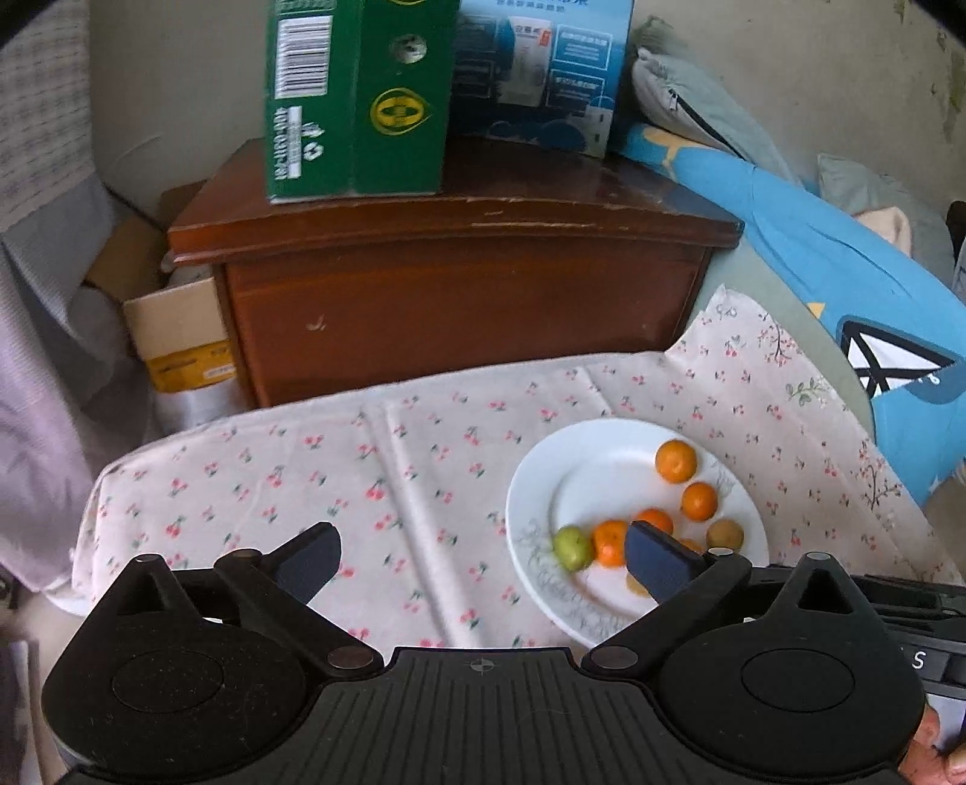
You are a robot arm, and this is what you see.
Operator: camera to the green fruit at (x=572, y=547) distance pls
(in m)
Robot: 0.268 metres
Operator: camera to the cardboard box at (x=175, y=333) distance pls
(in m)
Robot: 0.392 metres
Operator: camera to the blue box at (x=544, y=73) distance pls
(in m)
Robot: 0.414 metres
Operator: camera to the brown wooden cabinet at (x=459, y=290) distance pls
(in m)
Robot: 0.346 metres
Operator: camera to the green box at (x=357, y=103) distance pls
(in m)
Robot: 0.213 metres
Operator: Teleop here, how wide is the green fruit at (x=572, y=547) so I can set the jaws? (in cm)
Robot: 2.5 centimetres
